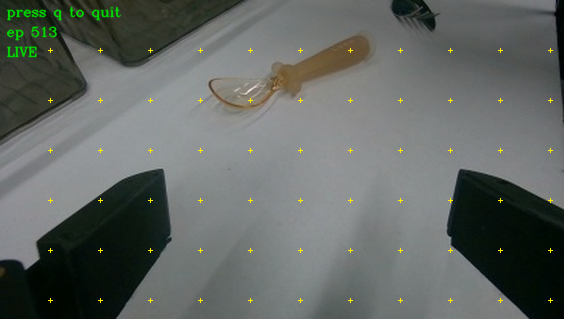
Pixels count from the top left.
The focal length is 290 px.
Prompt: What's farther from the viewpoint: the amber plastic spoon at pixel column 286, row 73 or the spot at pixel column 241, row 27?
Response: the spot at pixel column 241, row 27

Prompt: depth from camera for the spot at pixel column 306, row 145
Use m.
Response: 0.164 m

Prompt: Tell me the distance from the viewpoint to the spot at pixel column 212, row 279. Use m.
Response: 0.117 m

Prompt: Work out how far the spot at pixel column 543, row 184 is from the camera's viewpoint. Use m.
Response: 0.159 m

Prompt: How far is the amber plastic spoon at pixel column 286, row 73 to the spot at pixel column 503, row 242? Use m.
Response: 0.149 m

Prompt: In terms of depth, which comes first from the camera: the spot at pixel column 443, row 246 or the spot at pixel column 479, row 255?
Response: the spot at pixel column 479, row 255

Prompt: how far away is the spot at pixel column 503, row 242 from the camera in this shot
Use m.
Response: 0.062 m

